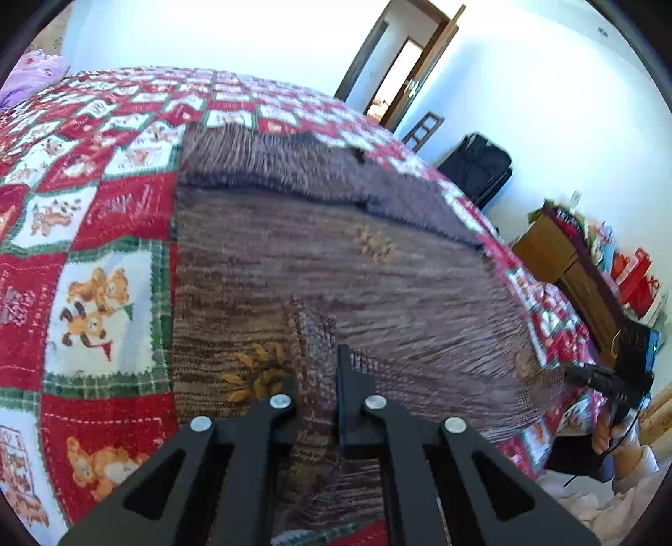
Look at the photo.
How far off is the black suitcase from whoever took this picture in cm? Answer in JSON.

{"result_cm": 169.8}

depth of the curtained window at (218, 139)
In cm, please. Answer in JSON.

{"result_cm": null}

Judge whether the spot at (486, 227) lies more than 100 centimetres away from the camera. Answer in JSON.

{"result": false}

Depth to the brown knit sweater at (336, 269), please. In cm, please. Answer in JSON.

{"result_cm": 19.1}

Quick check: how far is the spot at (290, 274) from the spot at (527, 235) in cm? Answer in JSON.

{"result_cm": 152.0}

